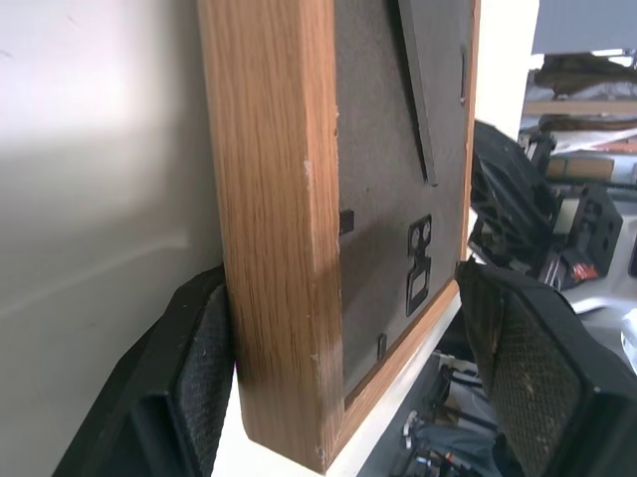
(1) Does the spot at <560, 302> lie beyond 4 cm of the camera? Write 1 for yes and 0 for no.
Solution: 1
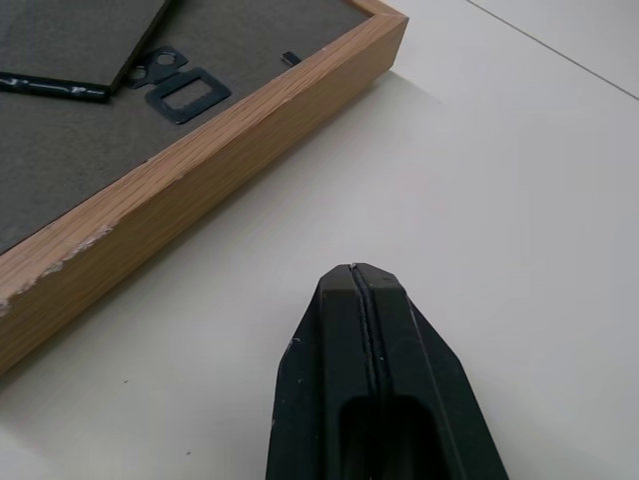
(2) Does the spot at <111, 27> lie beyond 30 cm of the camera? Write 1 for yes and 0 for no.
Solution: 0
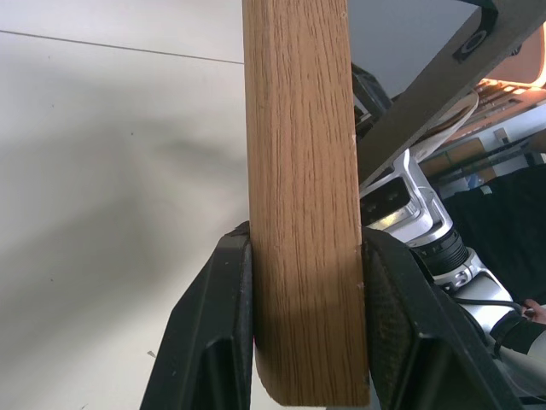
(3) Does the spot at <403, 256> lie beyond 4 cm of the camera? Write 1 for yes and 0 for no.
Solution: 1
